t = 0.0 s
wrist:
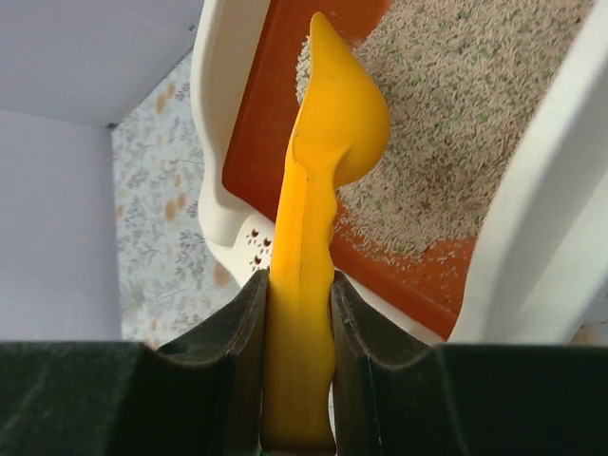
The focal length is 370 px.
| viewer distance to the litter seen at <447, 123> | 280 millimetres. |
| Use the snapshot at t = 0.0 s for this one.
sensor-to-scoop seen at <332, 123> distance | 164 millimetres. |
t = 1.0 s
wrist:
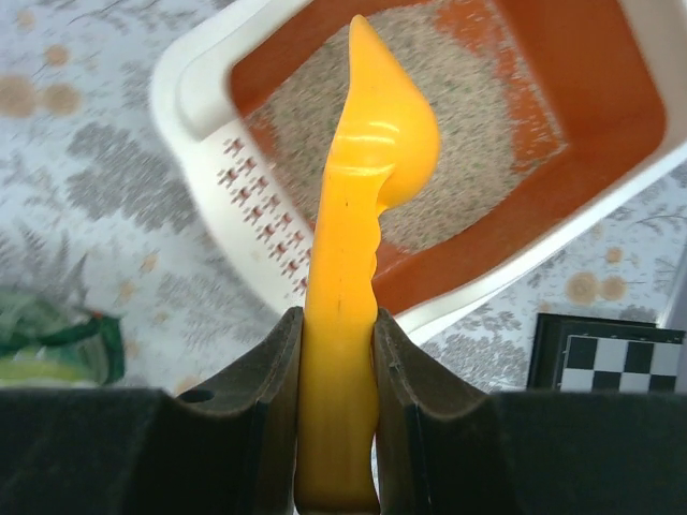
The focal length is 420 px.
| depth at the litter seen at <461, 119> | 426 millimetres. |
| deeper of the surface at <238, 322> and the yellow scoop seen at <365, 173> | The surface at <238, 322>. |
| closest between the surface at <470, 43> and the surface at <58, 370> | The surface at <58, 370>. |
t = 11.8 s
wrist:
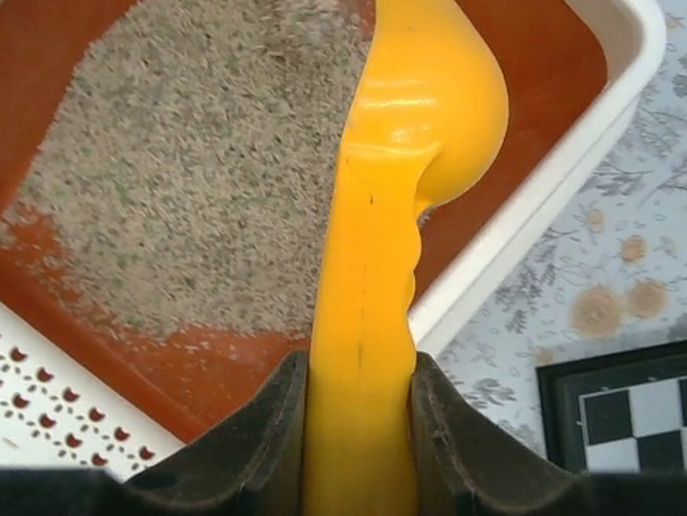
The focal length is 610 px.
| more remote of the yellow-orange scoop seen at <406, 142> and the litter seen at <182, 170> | The litter. |
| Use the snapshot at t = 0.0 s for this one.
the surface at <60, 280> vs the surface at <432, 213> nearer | The surface at <432, 213>. |
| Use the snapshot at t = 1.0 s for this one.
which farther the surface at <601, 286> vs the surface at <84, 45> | The surface at <601, 286>. |
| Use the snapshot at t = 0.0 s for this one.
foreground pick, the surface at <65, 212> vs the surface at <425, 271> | The surface at <425, 271>. |
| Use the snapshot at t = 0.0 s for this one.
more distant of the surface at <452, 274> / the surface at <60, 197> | The surface at <60, 197>. |
